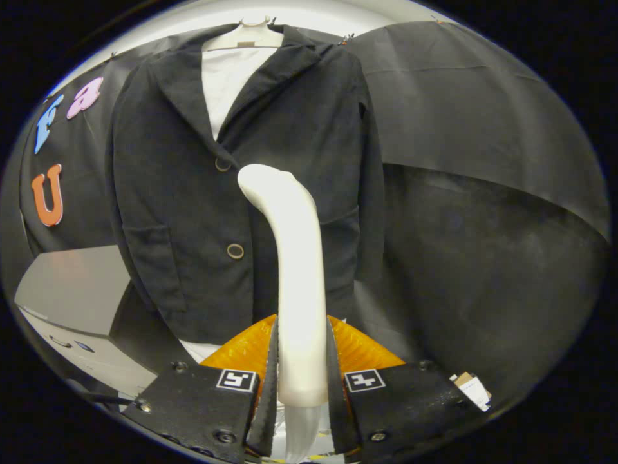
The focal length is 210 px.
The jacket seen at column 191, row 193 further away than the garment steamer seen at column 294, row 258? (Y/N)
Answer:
Y
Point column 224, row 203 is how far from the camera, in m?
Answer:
0.235
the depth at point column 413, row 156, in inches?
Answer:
18.4
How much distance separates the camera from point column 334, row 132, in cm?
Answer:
24.9
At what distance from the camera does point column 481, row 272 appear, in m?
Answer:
0.369
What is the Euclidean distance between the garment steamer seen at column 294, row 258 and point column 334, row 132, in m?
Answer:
0.215
